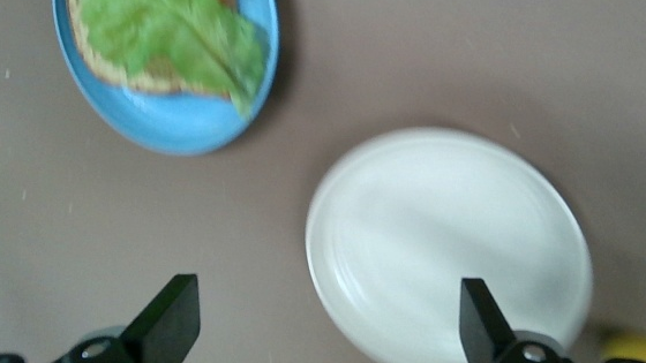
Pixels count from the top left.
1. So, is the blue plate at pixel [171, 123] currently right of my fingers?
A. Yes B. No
B.
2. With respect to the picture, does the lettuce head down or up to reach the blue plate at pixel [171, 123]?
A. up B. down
B.
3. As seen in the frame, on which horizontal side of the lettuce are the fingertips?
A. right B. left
A.
